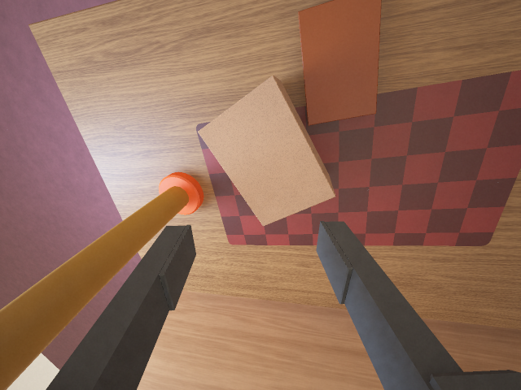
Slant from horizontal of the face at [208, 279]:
0 deg
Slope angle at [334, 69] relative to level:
0 deg
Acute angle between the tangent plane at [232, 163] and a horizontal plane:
0 deg
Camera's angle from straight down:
29 deg
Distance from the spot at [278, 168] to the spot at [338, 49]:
16 cm
